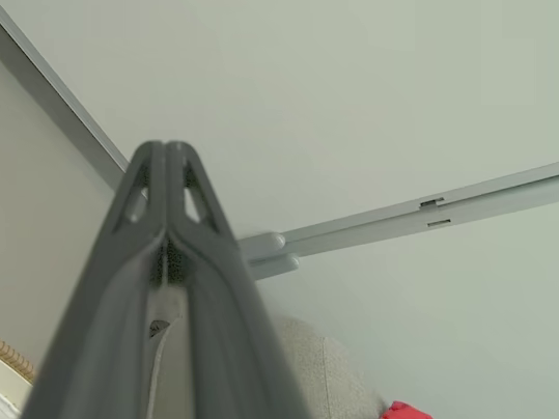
The estimated depth of pixel x=459, y=218 from the camera is 93.2 centimetres.
Pixel x=0, y=364 has a depth from the camera of 42.5 centimetres.
Relative to the camera, pixel x=397, y=341 sits at a depth of 119.3 centimetres.
From pixel x=397, y=341 to pixel x=191, y=24 it is 83.9 centimetres.
